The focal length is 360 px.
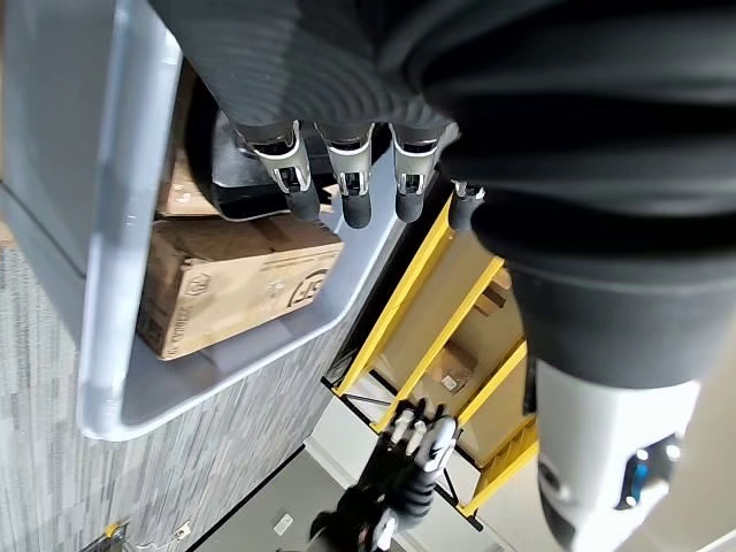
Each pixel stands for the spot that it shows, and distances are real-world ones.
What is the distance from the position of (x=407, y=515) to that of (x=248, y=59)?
430 mm

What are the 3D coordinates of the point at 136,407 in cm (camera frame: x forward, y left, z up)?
(29.8, 19.8, -9.1)

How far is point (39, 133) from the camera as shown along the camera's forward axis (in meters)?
0.271

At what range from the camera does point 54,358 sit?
0.672 metres

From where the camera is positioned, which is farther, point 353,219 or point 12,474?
point 12,474

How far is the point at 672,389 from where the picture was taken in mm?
69

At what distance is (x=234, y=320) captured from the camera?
1.238ft

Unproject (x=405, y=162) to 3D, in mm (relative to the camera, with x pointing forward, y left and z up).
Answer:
(153, -13, 57)

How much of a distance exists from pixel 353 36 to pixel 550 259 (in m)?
0.057

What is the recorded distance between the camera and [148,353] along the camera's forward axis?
0.337 m

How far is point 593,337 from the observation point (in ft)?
0.218

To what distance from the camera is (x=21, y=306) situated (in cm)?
56.3

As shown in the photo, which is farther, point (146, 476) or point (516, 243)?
point (146, 476)

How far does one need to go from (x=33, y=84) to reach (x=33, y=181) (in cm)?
7.3

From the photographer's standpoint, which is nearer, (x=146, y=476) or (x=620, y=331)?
(x=620, y=331)

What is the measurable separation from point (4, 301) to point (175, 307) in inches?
18.20

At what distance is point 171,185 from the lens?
268mm

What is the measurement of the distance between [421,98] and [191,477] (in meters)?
1.845

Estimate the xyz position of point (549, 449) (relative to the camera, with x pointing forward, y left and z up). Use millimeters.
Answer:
(93, -45, -39)

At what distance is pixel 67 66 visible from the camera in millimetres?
234

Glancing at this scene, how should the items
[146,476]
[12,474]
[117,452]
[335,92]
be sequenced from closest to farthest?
[335,92]
[12,474]
[117,452]
[146,476]

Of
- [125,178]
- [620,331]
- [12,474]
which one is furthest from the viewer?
[12,474]

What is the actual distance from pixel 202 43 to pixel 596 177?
0.083m
